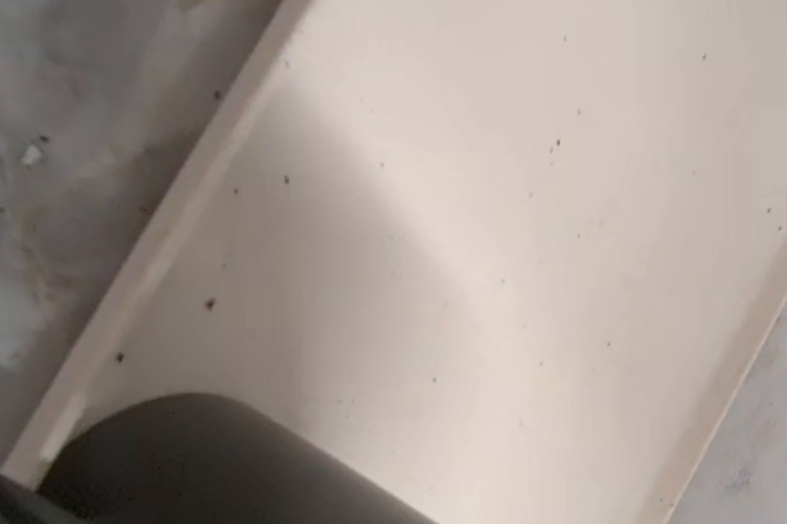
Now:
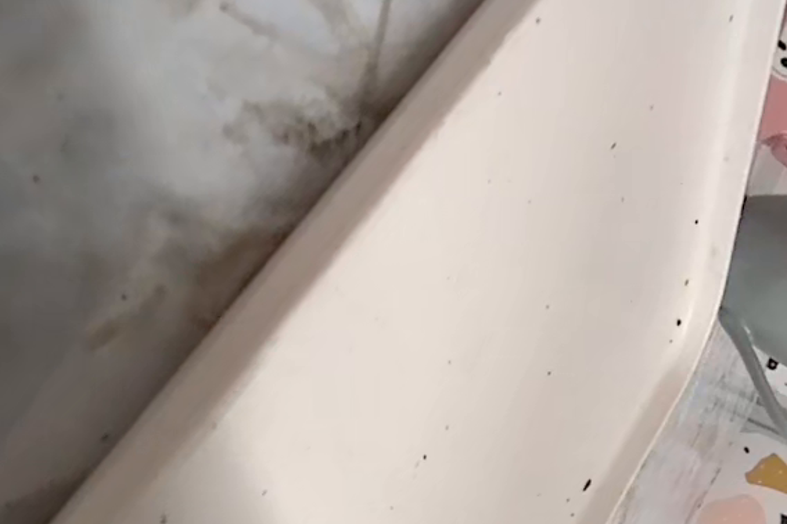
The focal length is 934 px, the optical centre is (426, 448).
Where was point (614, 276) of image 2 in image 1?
out of view
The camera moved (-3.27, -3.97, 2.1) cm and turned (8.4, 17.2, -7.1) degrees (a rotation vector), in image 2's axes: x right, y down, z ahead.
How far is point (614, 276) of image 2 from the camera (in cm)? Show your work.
Match in image 1: out of view, so can't triangulate
Depth by eye: about 30.5 cm
